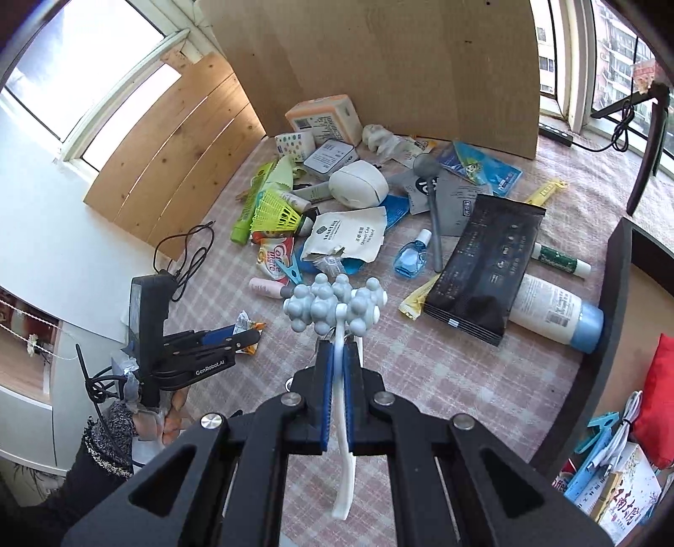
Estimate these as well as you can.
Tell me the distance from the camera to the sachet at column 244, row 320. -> 12.3 inches.
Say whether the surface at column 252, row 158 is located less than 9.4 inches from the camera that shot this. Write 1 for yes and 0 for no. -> 0
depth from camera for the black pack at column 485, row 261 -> 7.8 inches.
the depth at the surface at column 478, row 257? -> 8.0 inches.
